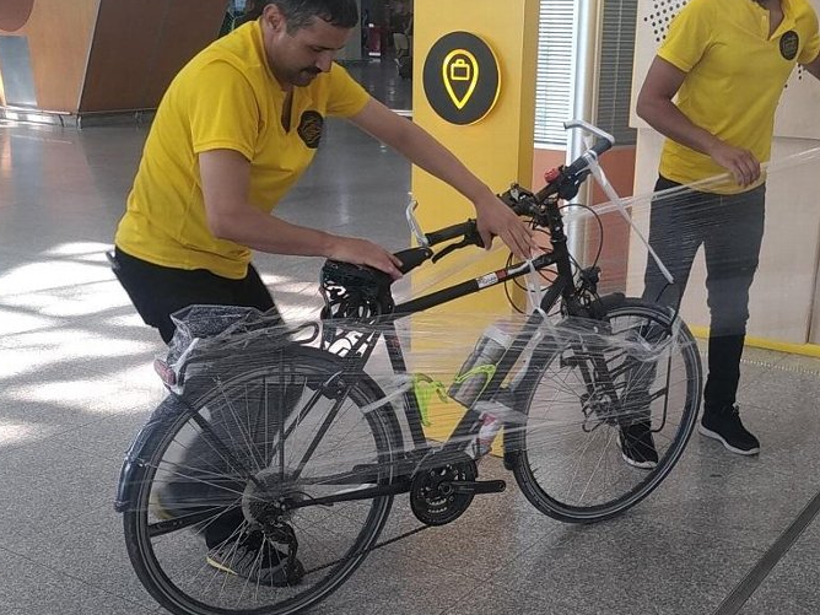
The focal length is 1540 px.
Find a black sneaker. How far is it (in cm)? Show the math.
Position in the image: (255, 559)
Endpoints: (211, 548), (303, 573)
Size in pixels = √((303 - 211)² + (573 - 548)²) = 95 px
True size ≈ 29.1 cm
Distance = focal length × true size / size in pixels = 1540 × 29.1 / 95 = 471.7 cm
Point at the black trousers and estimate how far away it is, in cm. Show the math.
Position in the image: (232, 411)
Endpoints: (179, 268), (241, 534)
Size in pixels = √((241 - 179)² + (534 - 268)²) = 273 px
True size ≈ 66.9 cm
Distance = focal length × true size / size in pixels = 1540 × 66.9 / 273 = 377.4 cm
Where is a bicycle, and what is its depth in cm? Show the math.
Position in the image: (352, 446)
Endpoints: (124, 524), (678, 321)
Size in pixels = √((678 - 124)² + (524 - 321)²) = 590 px
True size ≈ 167.4 cm
Distance = focal length × true size / size in pixels = 1540 × 167.4 / 590 = 436.9 cm
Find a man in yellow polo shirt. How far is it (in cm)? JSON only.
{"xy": [241, 189], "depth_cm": 325.1}
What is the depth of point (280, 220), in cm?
335.6
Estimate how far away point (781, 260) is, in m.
5.594
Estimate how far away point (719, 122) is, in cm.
458.5
